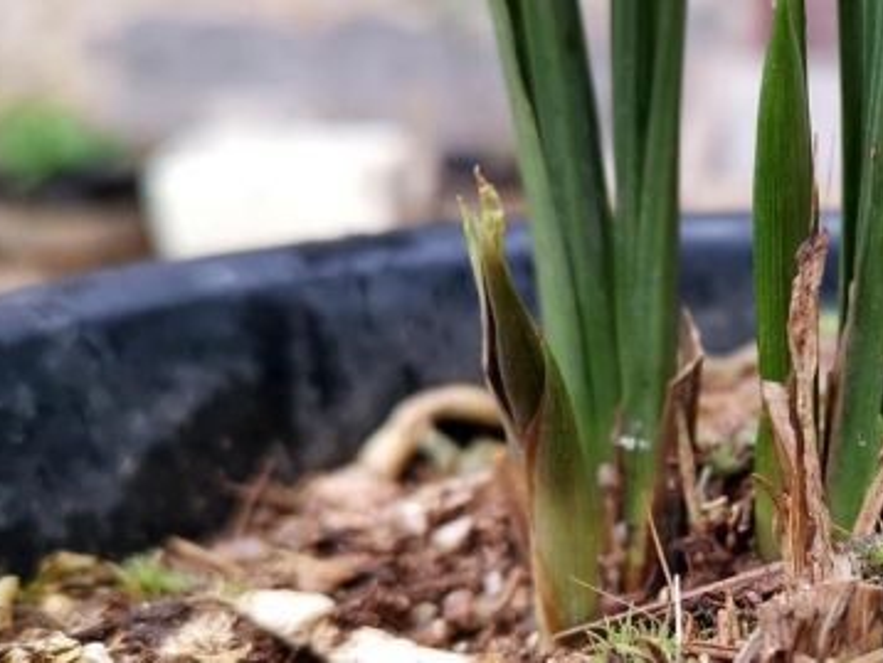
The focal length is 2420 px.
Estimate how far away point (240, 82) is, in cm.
180.5
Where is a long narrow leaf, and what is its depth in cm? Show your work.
Position in the image: (536, 435)
Edge pixels: (482, 183), (580, 622)
Span in the image = sqrt((580 - 482)^2 + (622 - 183)^2) = 450 px
Actual span ≈ 9.1 cm
Distance = focal length * actual span / span in the image = 2420 * 9.1 / 450 = 48.9 cm
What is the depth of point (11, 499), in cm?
55.8
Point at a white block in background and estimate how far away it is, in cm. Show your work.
Position in the image: (284, 186)
Edge pixels: (146, 198), (437, 168)
Span in the image = sqrt((437 - 146)^2 + (198 - 168)^2) = 293 px
Actual span ≈ 19.7 cm
Distance = focal length * actual span / span in the image = 2420 * 19.7 / 293 = 162.7 cm
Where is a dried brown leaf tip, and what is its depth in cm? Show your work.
Position in the image: (802, 427)
Edge pixels: (802, 577), (805, 242)
Span in the image = sqrt((805 - 802)^2 + (577 - 242)^2) = 335 px
Actual span ≈ 6.3 cm
Distance = focal length * actual span / span in the image = 2420 * 6.3 / 335 = 45.5 cm
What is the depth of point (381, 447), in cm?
63.3
